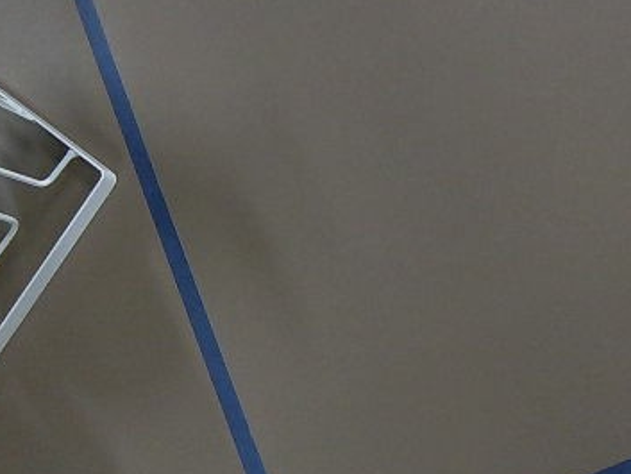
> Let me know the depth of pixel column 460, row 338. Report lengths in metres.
0.405 metres
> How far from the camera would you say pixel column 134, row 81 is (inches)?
18.5 inches
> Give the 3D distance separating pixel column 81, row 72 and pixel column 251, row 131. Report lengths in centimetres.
10.8 centimetres
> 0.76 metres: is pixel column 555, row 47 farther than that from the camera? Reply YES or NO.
NO
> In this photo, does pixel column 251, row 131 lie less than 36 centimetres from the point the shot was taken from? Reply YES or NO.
NO
